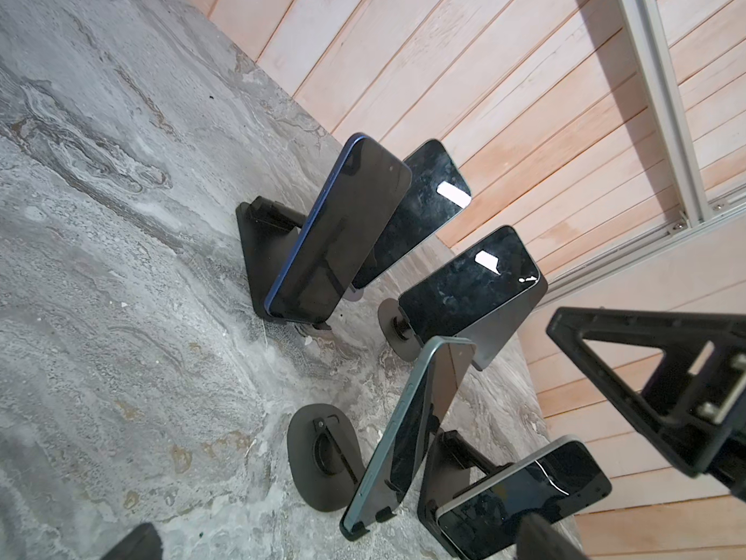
For the longest reach from an image edge to the dark phone at (562, 480), should the arm enter from the left or right edge?
[A] right [B] left
B
To hide the dark phone at (562, 480), which half of the photo should you cover, the right or left?
[A] right [B] left
A
